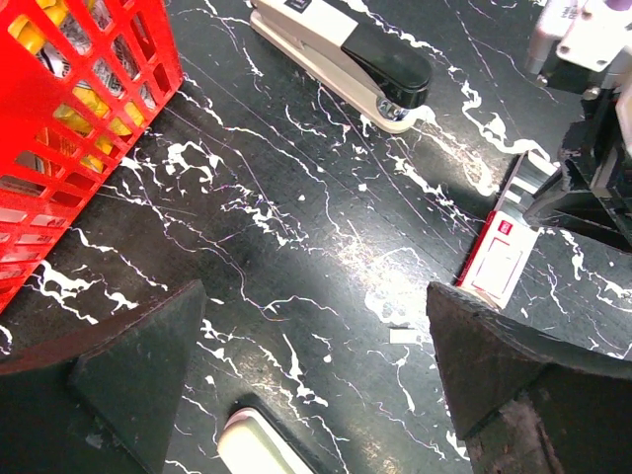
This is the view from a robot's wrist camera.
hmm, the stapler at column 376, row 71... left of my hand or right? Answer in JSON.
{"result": "right"}

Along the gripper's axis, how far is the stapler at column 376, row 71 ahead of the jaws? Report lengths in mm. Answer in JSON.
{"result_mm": 167}

